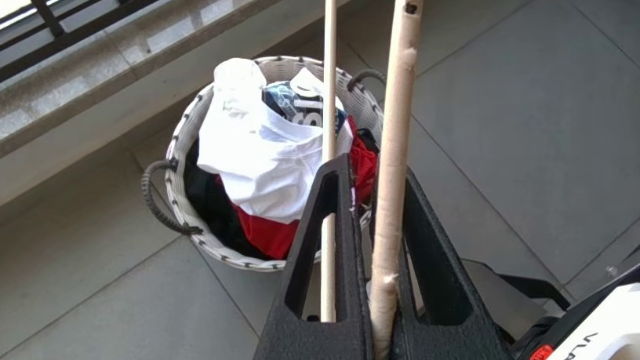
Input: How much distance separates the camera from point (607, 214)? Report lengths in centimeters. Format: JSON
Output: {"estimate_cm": 120.5}
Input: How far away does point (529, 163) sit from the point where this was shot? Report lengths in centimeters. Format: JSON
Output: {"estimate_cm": 122.9}
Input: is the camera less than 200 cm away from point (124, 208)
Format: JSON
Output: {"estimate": true}
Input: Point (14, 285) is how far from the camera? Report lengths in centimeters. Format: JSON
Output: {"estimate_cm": 103.6}
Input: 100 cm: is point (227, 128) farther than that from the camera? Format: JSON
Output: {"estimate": false}
